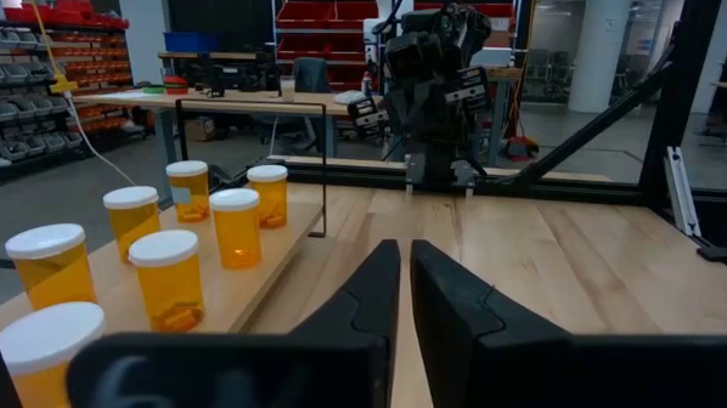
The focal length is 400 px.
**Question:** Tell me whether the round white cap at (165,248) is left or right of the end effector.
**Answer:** left

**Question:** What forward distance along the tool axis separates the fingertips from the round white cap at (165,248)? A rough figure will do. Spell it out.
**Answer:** one hundred forty-seven millimetres

